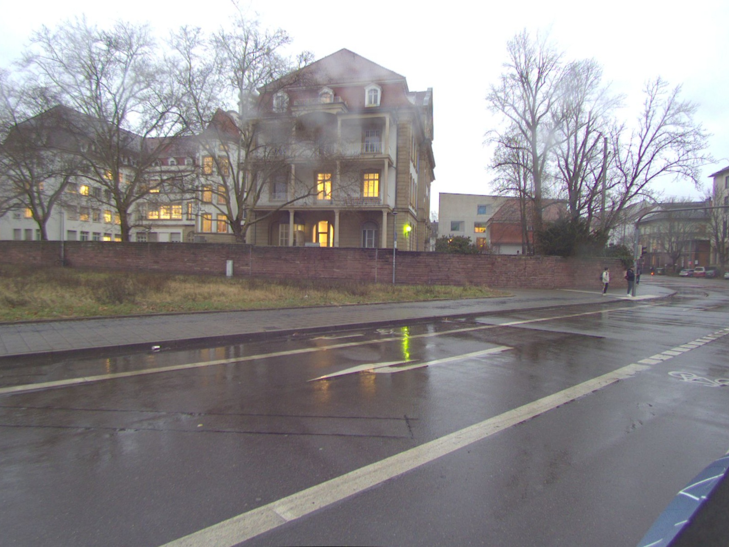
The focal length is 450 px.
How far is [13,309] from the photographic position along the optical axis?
9.69m

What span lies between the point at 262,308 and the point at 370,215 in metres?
31.6

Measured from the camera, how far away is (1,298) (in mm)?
10304

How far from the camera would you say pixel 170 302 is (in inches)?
490

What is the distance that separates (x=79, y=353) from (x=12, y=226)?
70388 mm

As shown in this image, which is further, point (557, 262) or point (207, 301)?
point (557, 262)

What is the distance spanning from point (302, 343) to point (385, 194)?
32.7m

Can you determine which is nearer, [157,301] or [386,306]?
[157,301]

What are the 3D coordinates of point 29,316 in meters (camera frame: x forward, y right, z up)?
(9.09, -7.10, -0.88)

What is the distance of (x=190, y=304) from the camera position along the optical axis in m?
12.0

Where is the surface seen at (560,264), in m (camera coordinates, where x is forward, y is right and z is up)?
(33.54, 13.96, 0.65)

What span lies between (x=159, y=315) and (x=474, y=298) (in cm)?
1326

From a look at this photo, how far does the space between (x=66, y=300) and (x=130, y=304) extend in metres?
1.54

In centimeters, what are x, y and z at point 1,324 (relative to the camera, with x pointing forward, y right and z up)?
(850, -722, -99)

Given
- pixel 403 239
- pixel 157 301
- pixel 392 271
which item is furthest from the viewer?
pixel 403 239

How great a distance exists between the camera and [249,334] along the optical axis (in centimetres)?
942

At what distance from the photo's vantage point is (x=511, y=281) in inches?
1263

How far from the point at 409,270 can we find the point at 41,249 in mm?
33334

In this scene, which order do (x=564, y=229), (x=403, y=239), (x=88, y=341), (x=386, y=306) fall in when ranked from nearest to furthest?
(x=88, y=341), (x=386, y=306), (x=564, y=229), (x=403, y=239)

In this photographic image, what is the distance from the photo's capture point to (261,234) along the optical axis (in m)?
45.8

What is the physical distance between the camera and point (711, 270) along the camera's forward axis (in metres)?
83.7

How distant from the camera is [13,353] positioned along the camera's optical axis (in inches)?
258

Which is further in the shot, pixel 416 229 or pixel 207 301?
pixel 416 229
